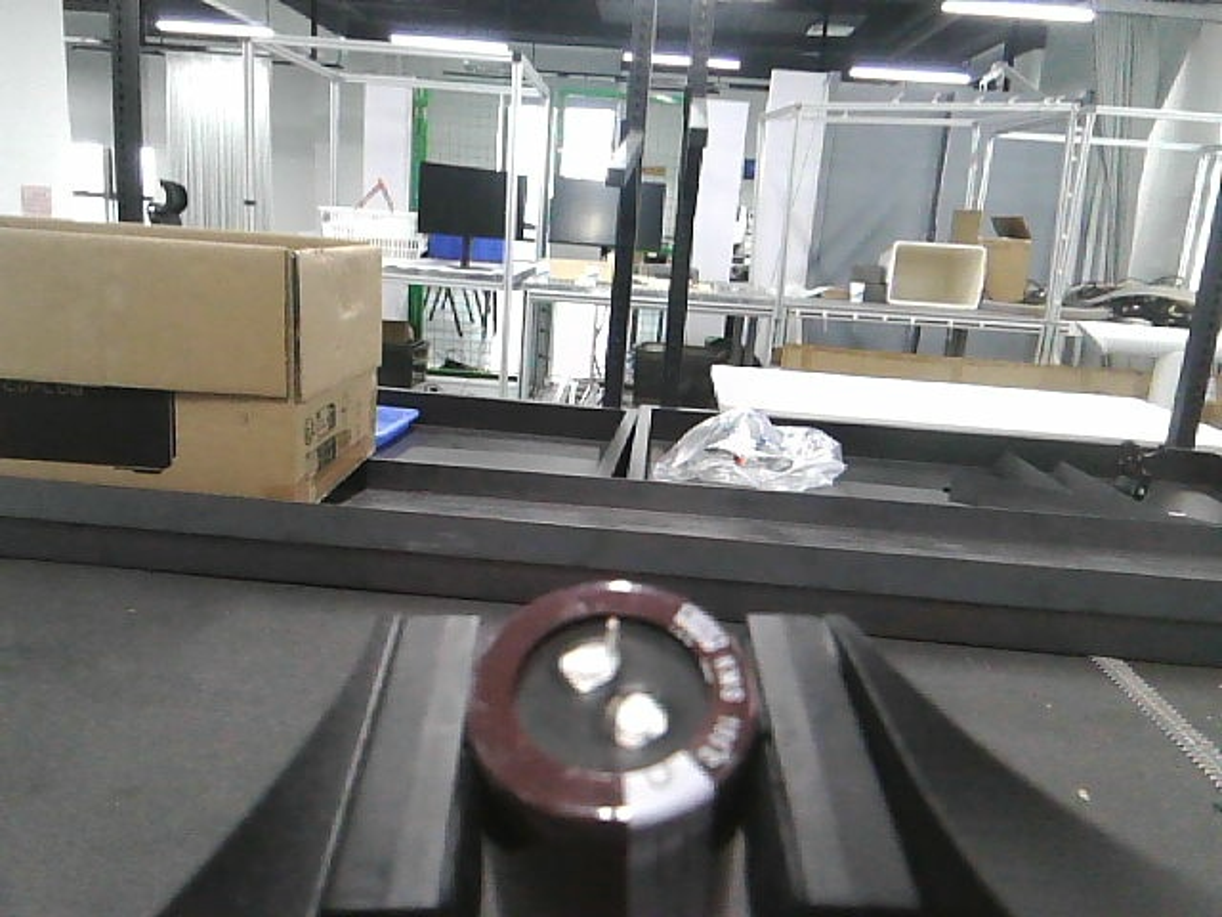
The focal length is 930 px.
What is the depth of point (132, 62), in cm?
163.6
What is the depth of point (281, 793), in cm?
8.3
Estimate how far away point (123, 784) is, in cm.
55.2
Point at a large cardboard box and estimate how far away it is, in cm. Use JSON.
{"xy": [176, 358], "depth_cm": 82.1}
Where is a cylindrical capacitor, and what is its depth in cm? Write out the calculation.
Location: (613, 715)
Edges: (474, 748), (751, 748)
Span in the image = 751 − 474 = 277 px
Actual span ≈ 2.5 cm
Distance from the camera = focal length × actual span ÷ span in the image = 930 × 2.5 ÷ 277 = 8.4 cm
